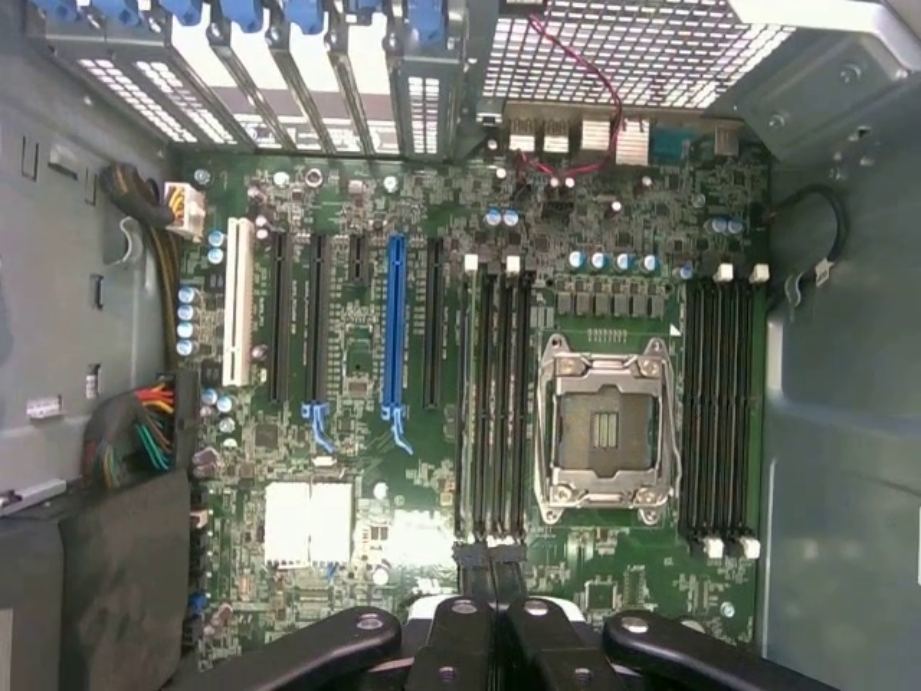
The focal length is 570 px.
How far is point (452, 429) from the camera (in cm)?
31.0
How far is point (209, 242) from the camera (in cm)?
29.7
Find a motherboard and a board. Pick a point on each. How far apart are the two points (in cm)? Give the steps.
Motherboard: pixel (478, 351), depth ≈ 31.0 cm
Board: pixel (602, 560), depth ≈ 31.5 cm
Offset across the image ≈ 13.6 cm
Depth offset = 31.5 − 31.0 = 0.5 cm
Straight-line distance = √(offset across the image² + depth offset²) = √(13.6² + 0.5²) = 13.6 cm
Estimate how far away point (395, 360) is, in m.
0.305
